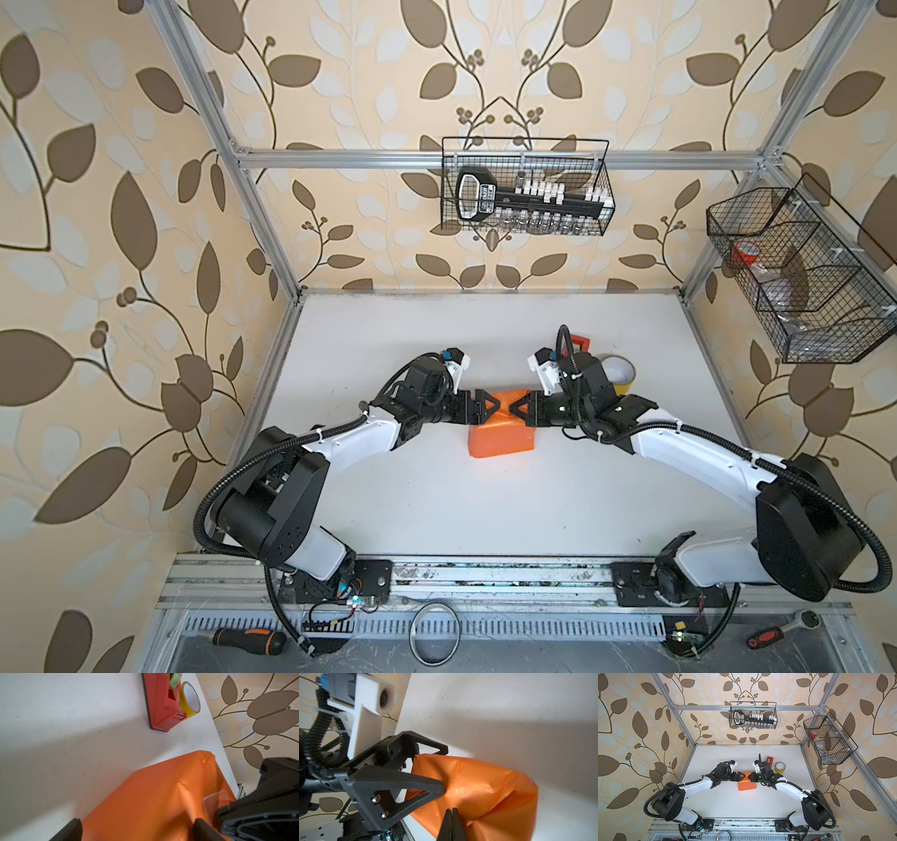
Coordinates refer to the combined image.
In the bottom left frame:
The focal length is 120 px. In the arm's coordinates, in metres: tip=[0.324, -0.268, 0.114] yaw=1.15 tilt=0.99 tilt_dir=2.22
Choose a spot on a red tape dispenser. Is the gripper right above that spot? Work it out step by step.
Red tape dispenser: pixel (160, 696)
Spot straight below the gripper: (136, 826)
Gap right in the image ≈ 0.099 m
Gap up in the image ≈ 0.215 m
Image right, in the arm's axes = (cos(yaw), sin(yaw)) = (cos(1.15), sin(1.15)) = (0.408, 0.913)
Image up, in the arm's axes = (-sin(yaw), cos(yaw)) = (-0.913, 0.408)
Move = gap right × image right + gap up × image up = 0.099 × (0.408, 0.913) + 0.215 × (-0.913, 0.408) = (-0.156, 0.178) m
New position = tip + move = (0.324, -0.268) + (-0.156, 0.178) = (0.168, -0.090) m
Length of the move = √((-0.156)² + 0.178²) = 0.237 m
Lined up (within 0.02 m)? 0.237 ≥ 0.02, so no
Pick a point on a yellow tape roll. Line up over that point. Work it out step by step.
Yellow tape roll: pixel (190, 702)
Spot straight below the gripper: (136, 826)
Gap right in the image ≈ 0.218 m
Gap up in the image ≈ 0.263 m
Image right, in the arm's axes = (cos(yaw), sin(yaw)) = (cos(1.15), sin(1.15)) = (0.408, 0.913)
Image up, in the arm's axes = (-sin(yaw), cos(yaw)) = (-0.913, 0.408)
Move = gap right × image right + gap up × image up = 0.218 × (0.408, 0.913) + 0.263 × (-0.913, 0.408) = (-0.151, 0.306) m
New position = tip + move = (0.324, -0.268) + (-0.151, 0.306) = (0.173, 0.038) m
Length of the move = √((-0.151)² + 0.306²) = 0.341 m
Lined up before moving (within 0.02 m)? 0.341 ≥ 0.02, so no
